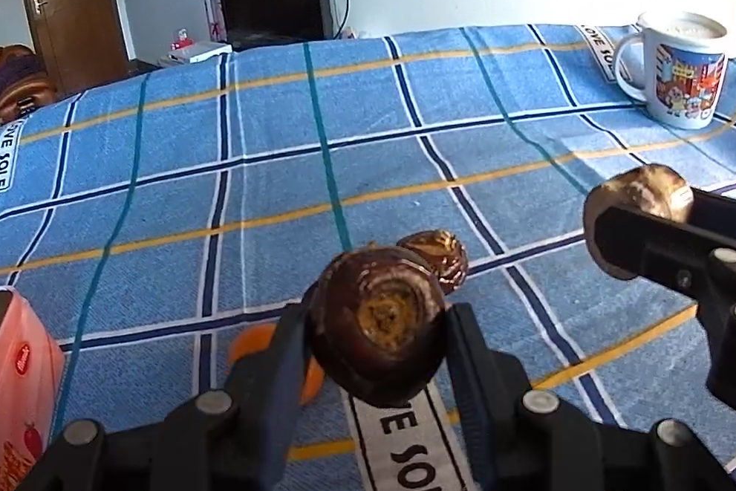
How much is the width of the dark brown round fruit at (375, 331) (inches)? 1.4
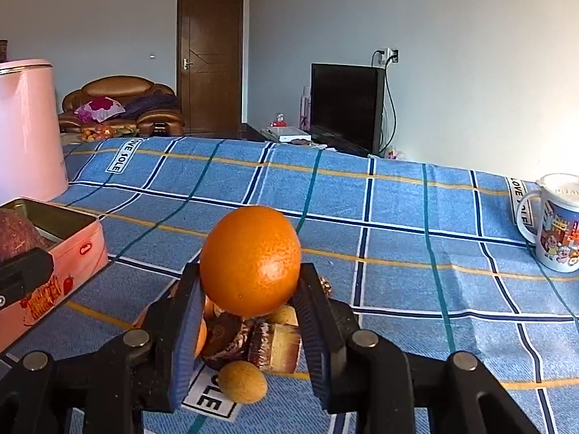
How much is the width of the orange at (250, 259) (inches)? 1.3
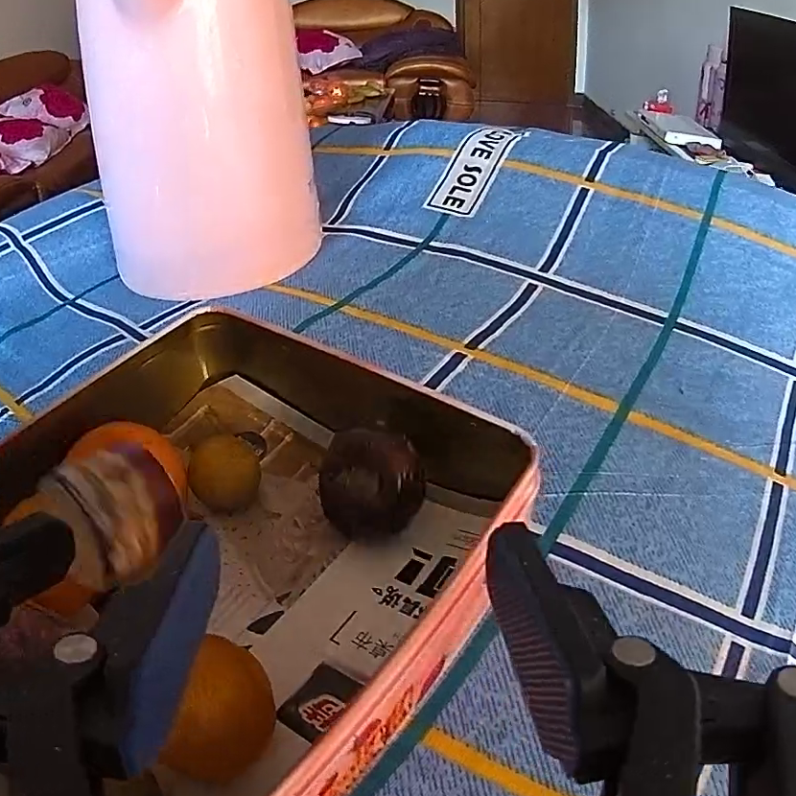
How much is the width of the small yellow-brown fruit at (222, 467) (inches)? 1.0
